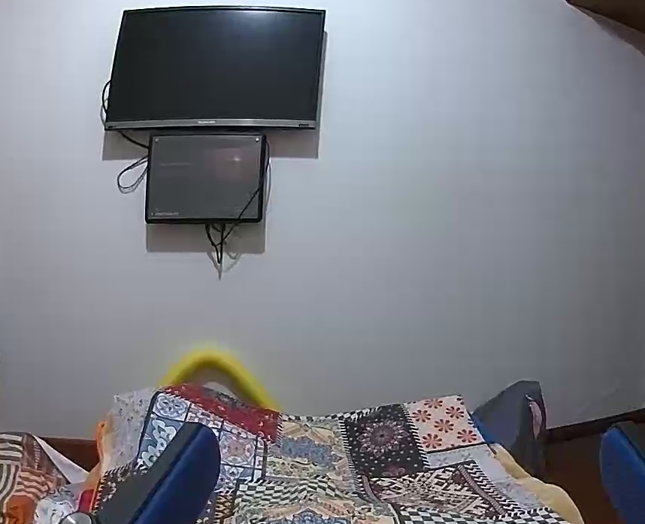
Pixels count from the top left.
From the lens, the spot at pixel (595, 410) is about 1.79 meters away.
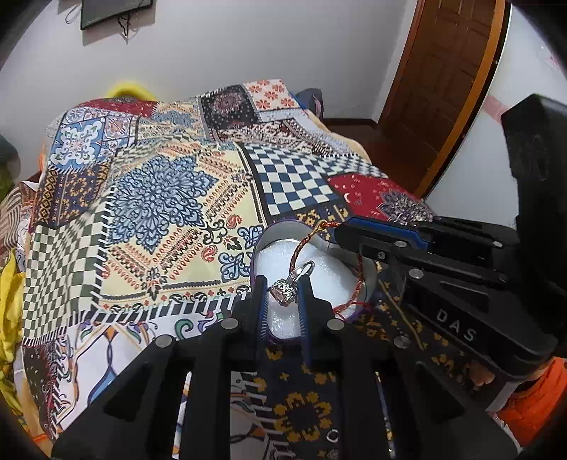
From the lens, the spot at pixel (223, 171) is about 0.23 meters away.
